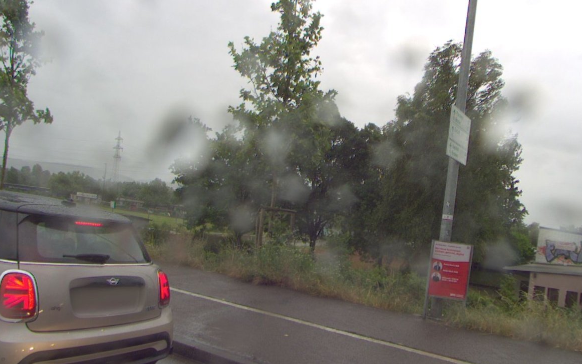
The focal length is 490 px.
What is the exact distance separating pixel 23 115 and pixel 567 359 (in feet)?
57.1

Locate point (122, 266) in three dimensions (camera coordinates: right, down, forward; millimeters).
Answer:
(-1301, 626, 3788)

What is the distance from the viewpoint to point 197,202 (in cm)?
4264

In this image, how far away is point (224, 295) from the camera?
7.96 meters

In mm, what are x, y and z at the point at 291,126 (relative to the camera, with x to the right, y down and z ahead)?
(31, -1281, 12007)

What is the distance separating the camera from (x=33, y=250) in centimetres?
338

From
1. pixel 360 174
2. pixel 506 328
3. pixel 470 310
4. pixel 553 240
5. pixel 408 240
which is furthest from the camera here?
pixel 553 240

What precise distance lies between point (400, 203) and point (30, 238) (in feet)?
111

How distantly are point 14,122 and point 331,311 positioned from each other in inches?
603

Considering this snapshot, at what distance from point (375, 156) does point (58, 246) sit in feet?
118

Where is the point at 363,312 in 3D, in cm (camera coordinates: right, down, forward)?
(118, 203, 781)

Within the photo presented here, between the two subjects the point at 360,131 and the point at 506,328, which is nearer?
the point at 506,328

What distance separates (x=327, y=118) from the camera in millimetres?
10659

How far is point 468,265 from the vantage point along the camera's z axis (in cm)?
786

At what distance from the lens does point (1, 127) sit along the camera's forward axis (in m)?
17.2

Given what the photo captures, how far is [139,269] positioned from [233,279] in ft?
18.8

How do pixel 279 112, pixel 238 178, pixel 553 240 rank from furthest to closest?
pixel 553 240, pixel 238 178, pixel 279 112

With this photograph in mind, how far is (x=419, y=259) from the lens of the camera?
33274 mm

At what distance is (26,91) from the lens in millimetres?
17382

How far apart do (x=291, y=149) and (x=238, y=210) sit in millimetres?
38056

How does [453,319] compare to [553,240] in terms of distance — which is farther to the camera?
[553,240]

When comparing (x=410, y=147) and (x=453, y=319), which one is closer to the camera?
(x=453, y=319)

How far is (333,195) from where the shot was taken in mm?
41567
